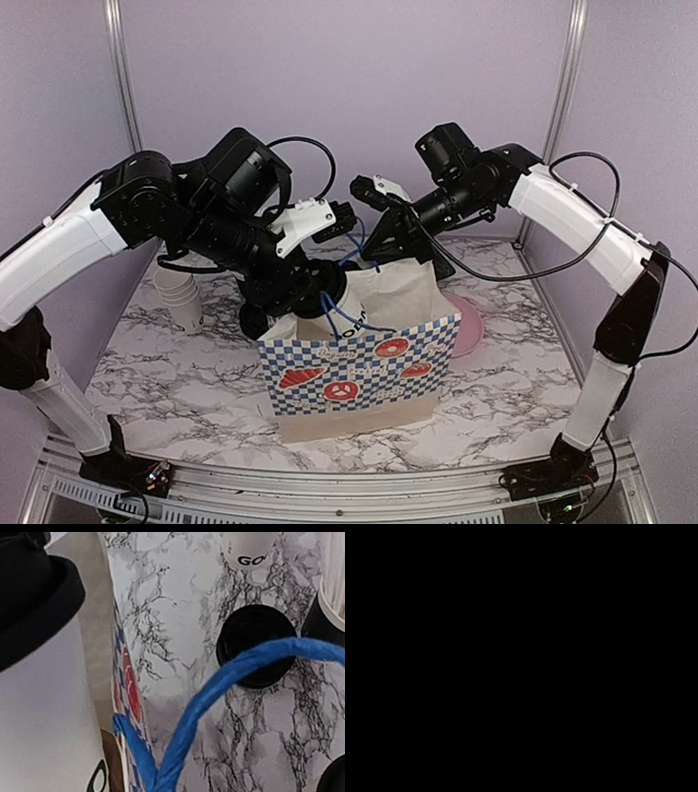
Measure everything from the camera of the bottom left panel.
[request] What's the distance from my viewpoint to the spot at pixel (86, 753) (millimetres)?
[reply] About 140 mm.
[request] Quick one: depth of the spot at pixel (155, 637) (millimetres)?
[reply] About 462 mm.
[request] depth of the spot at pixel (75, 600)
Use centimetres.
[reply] The spot at pixel (75, 600) sits about 10.9 cm away.
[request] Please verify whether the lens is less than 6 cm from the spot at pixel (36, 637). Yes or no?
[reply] no
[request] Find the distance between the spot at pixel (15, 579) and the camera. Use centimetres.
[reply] About 9.5 cm.
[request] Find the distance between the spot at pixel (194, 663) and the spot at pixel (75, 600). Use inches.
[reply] Approximately 13.6 in.
